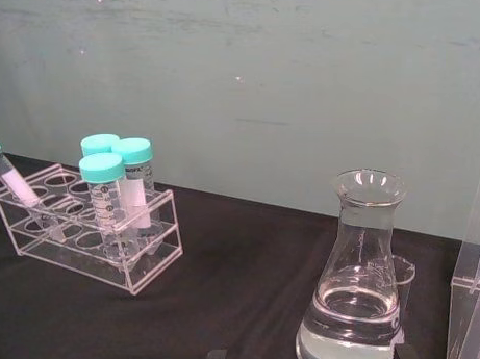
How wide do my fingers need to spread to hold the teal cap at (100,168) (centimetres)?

3.3

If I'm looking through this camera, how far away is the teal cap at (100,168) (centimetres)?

32.8

